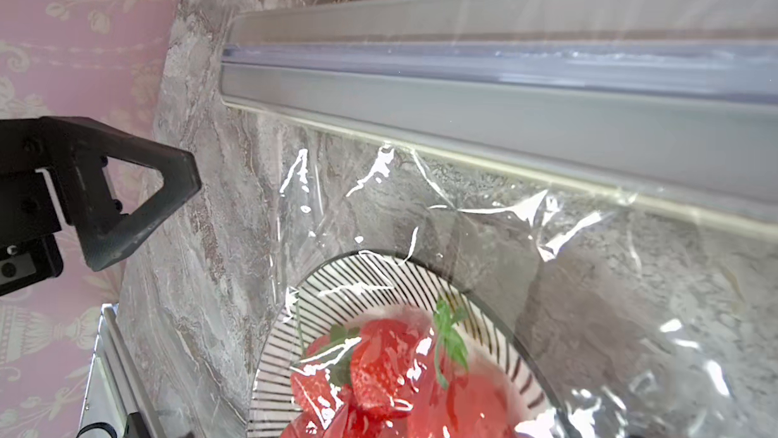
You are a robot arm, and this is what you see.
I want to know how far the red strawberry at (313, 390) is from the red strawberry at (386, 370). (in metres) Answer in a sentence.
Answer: The direct distance between the red strawberry at (313, 390) and the red strawberry at (386, 370) works out to 0.047 m.
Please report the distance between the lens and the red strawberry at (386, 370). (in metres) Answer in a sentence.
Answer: In this image, the depth of the red strawberry at (386, 370) is roughly 0.176 m.
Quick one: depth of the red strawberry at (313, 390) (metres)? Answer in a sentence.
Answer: The red strawberry at (313, 390) has a depth from the camera of 0.202 m.
